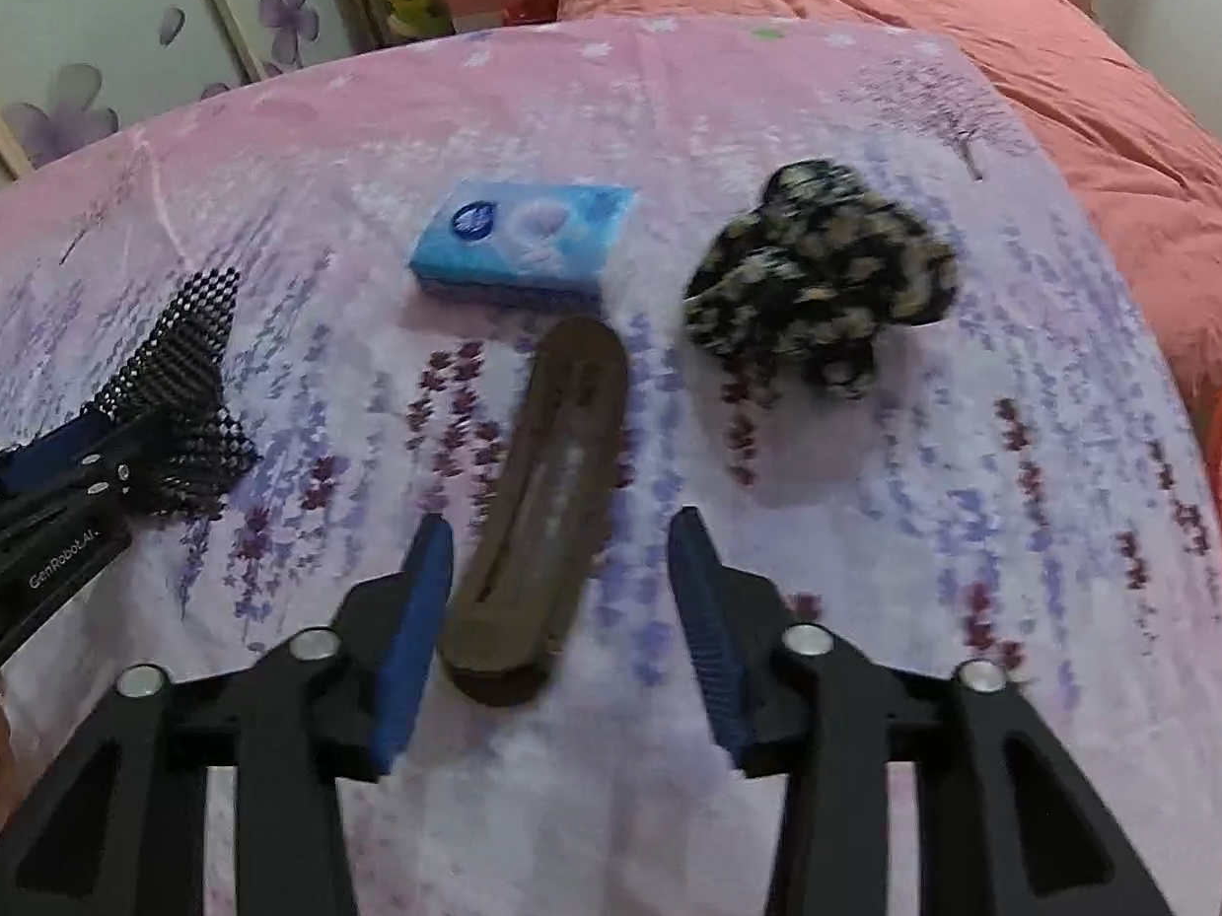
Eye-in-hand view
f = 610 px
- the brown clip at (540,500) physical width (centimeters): 3
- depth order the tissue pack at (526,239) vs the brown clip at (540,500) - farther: tissue pack
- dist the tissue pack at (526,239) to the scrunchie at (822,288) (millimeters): 98
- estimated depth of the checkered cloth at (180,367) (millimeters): 212
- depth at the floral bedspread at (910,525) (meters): 0.14
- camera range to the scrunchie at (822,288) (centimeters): 14
